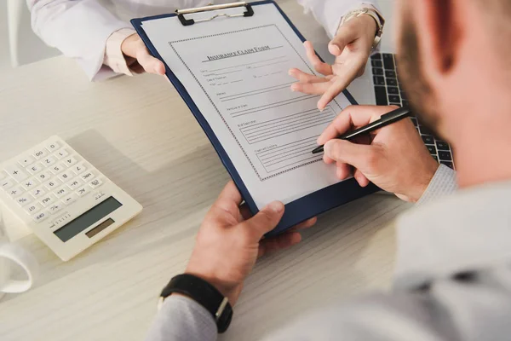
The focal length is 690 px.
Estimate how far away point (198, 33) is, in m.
0.942
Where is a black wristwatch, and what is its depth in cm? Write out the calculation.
Pixel: (201, 297)
Opposite edges: (170, 280), (232, 316)
Apparent span = sqrt((232 - 170)**2 + (316 - 280)**2) = 72 px
Actual span ~ 7.6 cm
Distance = focal length * actual span / apparent span = 690 * 7.6 / 72 = 72.8 cm
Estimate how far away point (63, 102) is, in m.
0.951
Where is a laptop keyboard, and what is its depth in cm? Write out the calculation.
Pixel: (399, 99)
Opposite edges: (370, 57), (453, 169)
Apparent span = sqrt((453 - 370)**2 + (169 - 57)**2) = 139 px
Actual span ~ 20.6 cm
Distance = focal length * actual span / apparent span = 690 * 20.6 / 139 = 102.3 cm
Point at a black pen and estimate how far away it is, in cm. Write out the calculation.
Pixel: (373, 125)
Opposite edges: (312, 152), (409, 110)
Apparent span = sqrt((409 - 312)**2 + (152 - 110)**2) = 106 px
Actual span ~ 12.8 cm
Distance = focal length * actual span / apparent span = 690 * 12.8 / 106 = 83.3 cm
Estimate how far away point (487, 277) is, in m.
0.561
